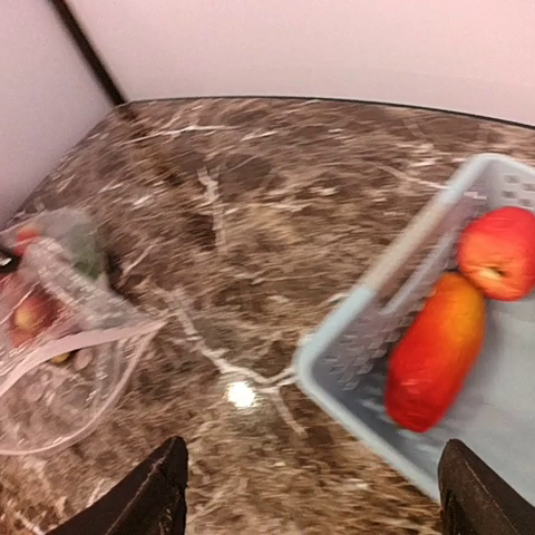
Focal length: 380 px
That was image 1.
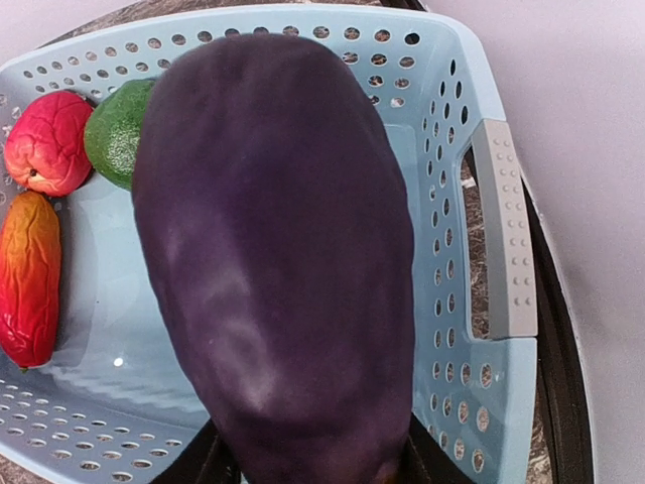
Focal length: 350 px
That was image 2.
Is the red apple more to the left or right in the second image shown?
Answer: left
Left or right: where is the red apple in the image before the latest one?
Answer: right
